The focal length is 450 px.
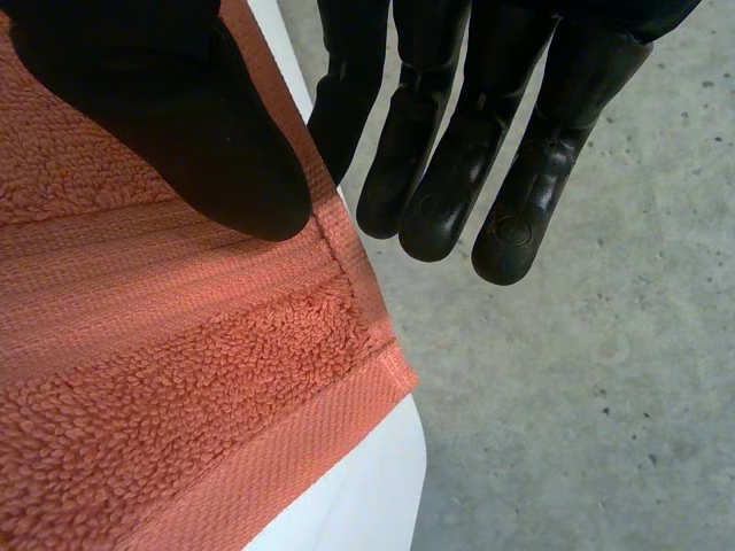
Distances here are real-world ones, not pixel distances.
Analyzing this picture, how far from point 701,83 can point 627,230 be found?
0.479ft

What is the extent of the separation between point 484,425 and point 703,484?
0.239 metres

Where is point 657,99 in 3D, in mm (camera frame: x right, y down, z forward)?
(280, -164, 427)

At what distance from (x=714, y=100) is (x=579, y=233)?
0.542ft

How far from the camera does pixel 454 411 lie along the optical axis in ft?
1.803

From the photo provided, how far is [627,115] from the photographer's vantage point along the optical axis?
0.436 metres

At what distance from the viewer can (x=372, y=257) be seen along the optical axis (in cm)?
53.4

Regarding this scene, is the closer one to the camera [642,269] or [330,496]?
[330,496]

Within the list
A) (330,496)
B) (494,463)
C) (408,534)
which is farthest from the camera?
(494,463)

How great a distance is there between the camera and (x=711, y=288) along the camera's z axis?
1.476 ft

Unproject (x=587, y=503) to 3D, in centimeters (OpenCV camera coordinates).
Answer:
(26.6, 27.5, 53.1)

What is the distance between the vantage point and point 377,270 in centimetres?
53.5

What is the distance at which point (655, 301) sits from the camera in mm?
466

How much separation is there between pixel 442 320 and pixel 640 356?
8.37 inches

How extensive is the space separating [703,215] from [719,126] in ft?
0.271

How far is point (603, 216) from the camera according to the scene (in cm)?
46.1

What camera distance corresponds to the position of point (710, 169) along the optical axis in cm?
42.8

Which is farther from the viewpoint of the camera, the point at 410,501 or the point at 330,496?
the point at 410,501

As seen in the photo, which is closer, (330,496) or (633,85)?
(330,496)

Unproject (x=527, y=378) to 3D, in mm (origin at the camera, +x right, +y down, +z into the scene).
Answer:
(188, 122, 517)

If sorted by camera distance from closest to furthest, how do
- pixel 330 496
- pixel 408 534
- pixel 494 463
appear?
pixel 330 496
pixel 408 534
pixel 494 463

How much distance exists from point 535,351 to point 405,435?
173 mm

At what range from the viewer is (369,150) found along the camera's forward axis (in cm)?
50.7
